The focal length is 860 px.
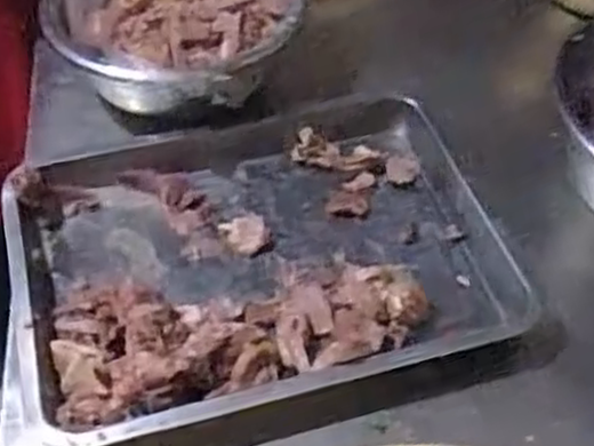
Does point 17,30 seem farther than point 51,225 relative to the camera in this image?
Yes

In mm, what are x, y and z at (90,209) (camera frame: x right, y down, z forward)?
(-182, -12, 761)

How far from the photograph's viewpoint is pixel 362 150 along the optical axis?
0.789m

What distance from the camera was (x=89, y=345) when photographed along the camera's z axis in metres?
0.649

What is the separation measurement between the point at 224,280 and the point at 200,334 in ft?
0.301

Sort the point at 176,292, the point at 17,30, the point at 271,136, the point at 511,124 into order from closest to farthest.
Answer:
1. the point at 176,292
2. the point at 271,136
3. the point at 511,124
4. the point at 17,30

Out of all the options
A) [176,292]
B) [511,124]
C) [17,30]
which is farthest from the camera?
[17,30]

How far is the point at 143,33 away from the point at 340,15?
25.5 cm

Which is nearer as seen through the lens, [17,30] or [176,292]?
[176,292]

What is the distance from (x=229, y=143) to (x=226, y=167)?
23mm

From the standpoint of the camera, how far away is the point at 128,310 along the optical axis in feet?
2.047

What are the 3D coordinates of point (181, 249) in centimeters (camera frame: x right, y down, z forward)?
(-9.9, 2.3, 73.7)

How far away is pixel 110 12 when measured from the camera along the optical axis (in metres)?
0.864

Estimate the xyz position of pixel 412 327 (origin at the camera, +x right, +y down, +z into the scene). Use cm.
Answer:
(9.1, 8.2, 68.0)

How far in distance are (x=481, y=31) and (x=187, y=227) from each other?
1.407ft

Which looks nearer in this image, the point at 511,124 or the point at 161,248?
the point at 161,248

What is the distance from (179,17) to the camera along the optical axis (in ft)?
2.738

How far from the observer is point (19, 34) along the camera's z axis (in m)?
1.069

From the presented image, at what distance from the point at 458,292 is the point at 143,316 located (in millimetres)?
263

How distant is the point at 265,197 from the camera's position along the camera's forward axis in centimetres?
77.3

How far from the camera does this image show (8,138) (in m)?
1.144

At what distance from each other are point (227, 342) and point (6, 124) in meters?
0.635

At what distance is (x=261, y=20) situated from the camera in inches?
33.98
